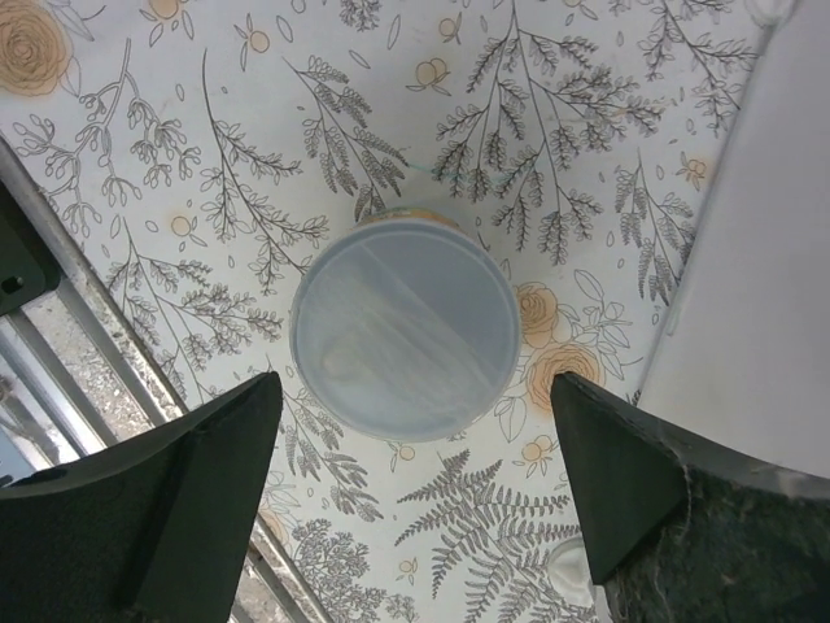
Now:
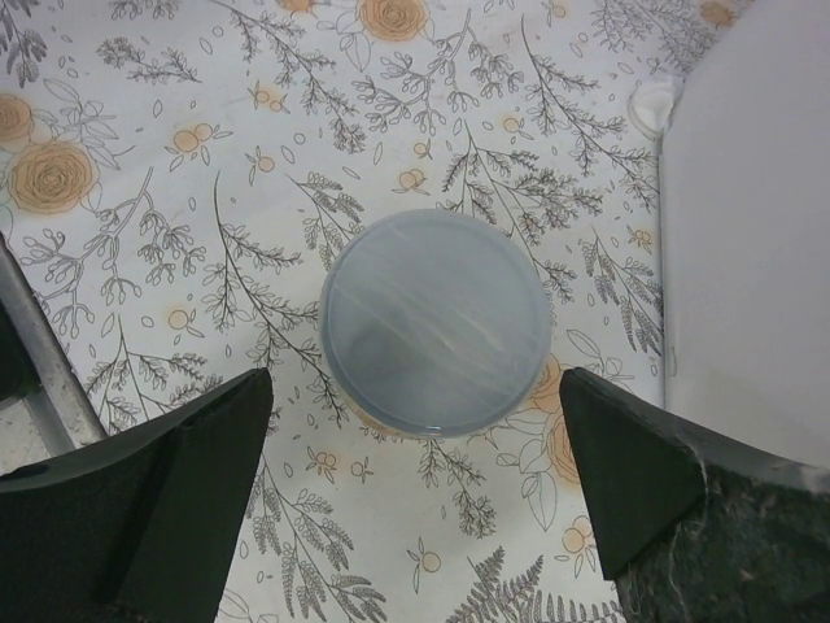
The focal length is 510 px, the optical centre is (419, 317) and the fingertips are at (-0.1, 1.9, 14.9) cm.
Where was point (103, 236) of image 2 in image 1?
[92, 128]
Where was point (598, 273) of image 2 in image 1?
[628, 209]
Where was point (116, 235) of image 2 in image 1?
[105, 127]
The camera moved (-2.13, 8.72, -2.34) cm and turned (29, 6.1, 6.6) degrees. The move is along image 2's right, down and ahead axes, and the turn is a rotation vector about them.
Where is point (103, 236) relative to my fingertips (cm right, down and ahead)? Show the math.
Same point in image 1: (92, 128)
Lens distortion: small
Corrected for the turn = (92, 128) rotated by (-29, -6.1, -6.6) degrees = (18, 434)
Parallax in y = 434 − 236 = 198 px
Pixels from centre = 434 − 317 = 117 px
Depth = (focal length × move down − pixels from centre × move ahead) / parallax = (510 × 8.72 − 117 × (-2.34)) / 198 = (4447.2 − (-273.78)) / 198 = 4720.98 / 198 = 23.8 cm
Right of the camera ≈ -15.0 cm
Down from the camera ≈ -3.8 cm
Offset = (right, down, depth) − fingertips = (-15.0, -3.8, 23.8) − (-0.1, 1.9, 14.9) = (-14.9, -5.7, 8.9) cm
Would the fingertips close on that exact spot? no
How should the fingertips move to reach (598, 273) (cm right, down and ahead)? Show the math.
Same point in image 1: (628, 209)
Lens distortion: small
Corrected for the turn = (628, 209) rotated by (-29, -6.1, -6.6) degrees = (570, 452)
Parallax in y = 452 − 273 = 179 px
Pixels from centre = 452 − 317 = 135 px
Depth = (focal length × move down − pixels from centre × move ahead) / parallax = (510 × 8.72 − 135 × (-2.34)) / 179 = (4447.2 − (-315.9)) / 179 = 4763.1 / 179 = 26.6 cm
Right of the camera = (x − centre x) × depth / focal length = (598 − 419) × 26.6 / 510 = 9.3 cm
Down from the camera = (y − centre y) × depth / focal length = (273 − 317) × 26.6 / 510 = -2.3 cm
Offset = (right, down, depth) − fingertips = (9.3, -2.3, 26.6) − (-0.1, 1.9, 14.9) = (9.4, -4.2, 11.7) cm
Would the fingertips close on that exact spot? no
